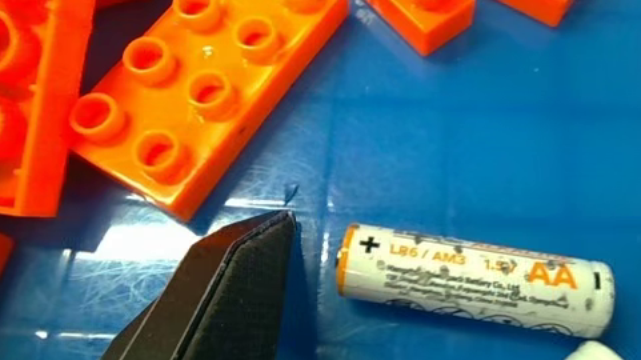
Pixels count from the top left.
the batteries length estimate (inches): 1.9
measured depth of the batteries (inches): 3.7
true width of the batteries (inches): 0.5
